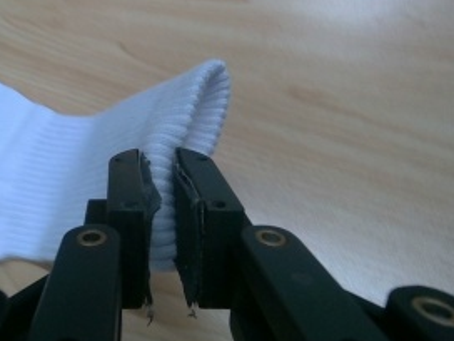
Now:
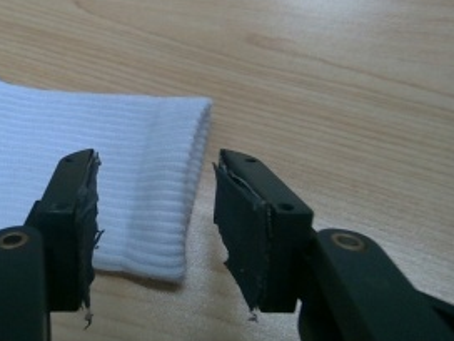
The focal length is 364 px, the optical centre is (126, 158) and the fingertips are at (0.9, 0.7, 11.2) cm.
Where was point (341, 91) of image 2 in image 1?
[378, 149]
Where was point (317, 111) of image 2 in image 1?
[356, 169]
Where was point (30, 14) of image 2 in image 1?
[79, 54]
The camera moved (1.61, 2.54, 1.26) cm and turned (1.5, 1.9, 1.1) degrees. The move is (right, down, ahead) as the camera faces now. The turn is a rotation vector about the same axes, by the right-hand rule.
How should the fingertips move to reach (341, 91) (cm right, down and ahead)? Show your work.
Same point in image 1: (378, 149)
Lens distortion: small
With the camera's turn undone = (378, 149) rotated by (-1.5, -1.9, -1.1) degrees = (360, 154)
Parallax in y = 154 - 91 = 63 px
Pixels from centre = 154 - 158 = -4 px
Depth = (focal length * move down - pixels from centre * move ahead) / parallax = (364 * 2.54 - (-4) * 1.26) / 63 = (924.56 - (-5.04)) / 63 = 929.6 / 63 = 14.8 cm
Right of the camera = (x - centre x) * depth / focal length = (341 - 126) * 14.8 / 364 = 8.7 cm
Down from the camera = (y - centre y) * depth / focal length = (91 - 158) * 14.8 / 364 = -2.7 cm
Offset = (right, down, depth) - fingertips = (8.7, -2.7, 14.8) - (0.9, 0.7, 11.2) = (7.8, -3.4, 3.6) cm
Would the fingertips close on that exact spot? no
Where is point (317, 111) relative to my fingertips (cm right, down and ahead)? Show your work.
Same point in image 1: (356, 169)
Lens distortion: small
With the camera's turn undone = (356, 169) rotated by (-1.5, -1.9, -1.1) degrees = (340, 174)
Parallax in y = 174 - 111 = 63 px
Pixels from centre = 174 - 158 = 16 px
Depth = (focal length * move down - pixels from centre * move ahead) / parallax = (364 * 2.54 - 16 * 1.26) / 63 = (924.56 - 20.16) / 63 = 904.4 / 63 = 14.4 cm
Right of the camera = (x - centre x) * depth / focal length = (317 - 126) * 14.4 / 364 = 7.6 cm
Down from the camera = (y - centre y) * depth / focal length = (111 - 158) * 14.4 / 364 = -1.9 cm
Offset = (right, down, depth) - fingertips = (7.6, -1.9, 14.4) - (0.9, 0.7, 11.2) = (6.7, -2.6, 3.2) cm
Would the fingertips close on that exact spot? no
